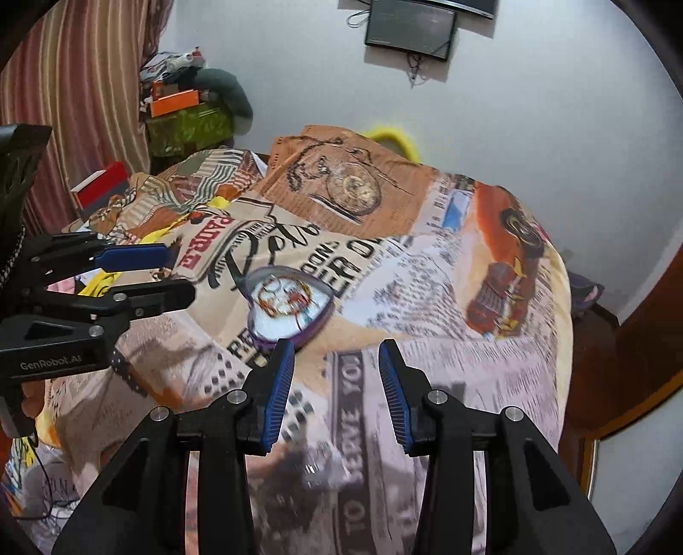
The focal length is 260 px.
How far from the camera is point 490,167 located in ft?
3.524

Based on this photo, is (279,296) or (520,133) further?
(520,133)

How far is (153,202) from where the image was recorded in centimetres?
70.0

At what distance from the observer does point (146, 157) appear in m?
1.270

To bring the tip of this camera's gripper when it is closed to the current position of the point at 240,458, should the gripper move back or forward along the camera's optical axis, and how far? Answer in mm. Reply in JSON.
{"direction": "back", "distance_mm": 74}

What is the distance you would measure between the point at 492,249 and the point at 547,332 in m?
0.224

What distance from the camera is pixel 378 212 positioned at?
1.834 ft

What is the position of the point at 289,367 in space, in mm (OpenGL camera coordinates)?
(-19, -36, -107)

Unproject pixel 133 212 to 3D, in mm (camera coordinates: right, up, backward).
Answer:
(-646, 227, -655)

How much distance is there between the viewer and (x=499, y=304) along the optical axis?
0.373 metres

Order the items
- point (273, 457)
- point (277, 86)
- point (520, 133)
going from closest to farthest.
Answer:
point (273, 457) → point (520, 133) → point (277, 86)

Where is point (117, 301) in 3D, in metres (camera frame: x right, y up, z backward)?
(-0.103, -0.009, -0.094)

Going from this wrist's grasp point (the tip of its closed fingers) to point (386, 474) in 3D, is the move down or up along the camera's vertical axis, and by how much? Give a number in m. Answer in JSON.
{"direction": "down", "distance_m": 0.114}

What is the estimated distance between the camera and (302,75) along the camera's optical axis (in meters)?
1.114

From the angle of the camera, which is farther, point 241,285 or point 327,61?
point 327,61

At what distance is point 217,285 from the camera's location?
0.317 m

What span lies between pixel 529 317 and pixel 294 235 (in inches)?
16.89

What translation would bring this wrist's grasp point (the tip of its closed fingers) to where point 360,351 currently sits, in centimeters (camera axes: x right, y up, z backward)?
(2.6, -3.1, -12.1)

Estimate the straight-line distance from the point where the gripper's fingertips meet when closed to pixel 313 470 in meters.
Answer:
0.111

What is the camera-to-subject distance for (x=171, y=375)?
222 millimetres

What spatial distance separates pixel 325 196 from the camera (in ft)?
1.744

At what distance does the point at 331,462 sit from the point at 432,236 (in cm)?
37.2

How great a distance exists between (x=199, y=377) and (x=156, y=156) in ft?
5.827

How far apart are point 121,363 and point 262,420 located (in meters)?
0.262

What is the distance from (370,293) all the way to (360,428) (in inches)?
6.72

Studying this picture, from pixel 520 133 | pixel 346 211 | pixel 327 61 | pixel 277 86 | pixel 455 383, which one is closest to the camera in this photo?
pixel 455 383

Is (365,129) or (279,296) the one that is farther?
(365,129)
